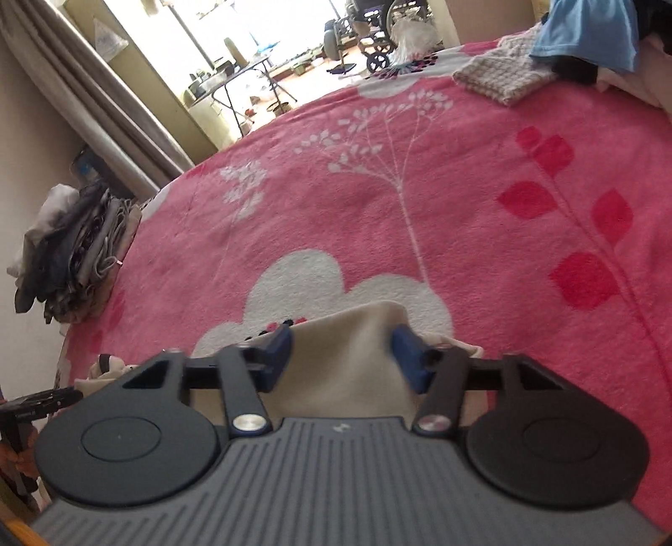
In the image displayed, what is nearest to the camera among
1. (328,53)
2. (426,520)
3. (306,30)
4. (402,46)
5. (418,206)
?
(426,520)

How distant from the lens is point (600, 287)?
15.7cm

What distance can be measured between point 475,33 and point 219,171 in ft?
4.363

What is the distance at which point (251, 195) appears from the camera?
0.401 meters

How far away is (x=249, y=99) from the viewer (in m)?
2.463

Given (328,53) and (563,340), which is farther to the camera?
(328,53)

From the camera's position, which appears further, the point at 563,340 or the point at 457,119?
the point at 457,119

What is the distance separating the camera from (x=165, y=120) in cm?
156.5

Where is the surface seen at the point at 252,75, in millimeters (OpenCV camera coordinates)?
(-820, -1693, 2406)

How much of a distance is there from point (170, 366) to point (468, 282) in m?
0.192

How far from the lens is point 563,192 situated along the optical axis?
212 millimetres

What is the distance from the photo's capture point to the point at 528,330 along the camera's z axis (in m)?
0.168

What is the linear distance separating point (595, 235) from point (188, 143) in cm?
208.7

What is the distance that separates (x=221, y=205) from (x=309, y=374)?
34.5 cm

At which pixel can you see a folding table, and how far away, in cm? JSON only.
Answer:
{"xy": [239, 72], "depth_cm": 160.1}

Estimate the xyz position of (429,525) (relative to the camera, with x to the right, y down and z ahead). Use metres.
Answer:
(0.013, 0.039, 0.032)

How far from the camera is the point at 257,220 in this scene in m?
0.363

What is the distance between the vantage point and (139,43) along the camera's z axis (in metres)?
1.251
